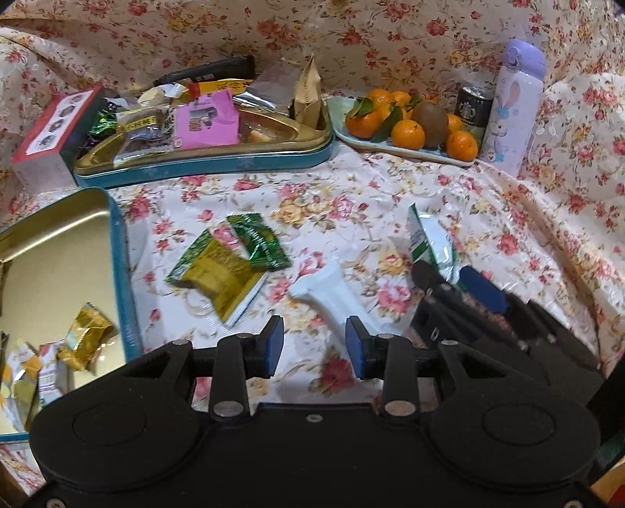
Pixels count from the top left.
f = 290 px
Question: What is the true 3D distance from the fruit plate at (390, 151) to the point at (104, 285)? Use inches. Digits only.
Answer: 12.3

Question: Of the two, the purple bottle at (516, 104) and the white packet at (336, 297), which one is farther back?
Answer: purple bottle

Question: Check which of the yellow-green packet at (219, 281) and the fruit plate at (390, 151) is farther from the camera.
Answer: fruit plate

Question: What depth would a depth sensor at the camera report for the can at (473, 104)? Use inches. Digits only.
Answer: 12.6

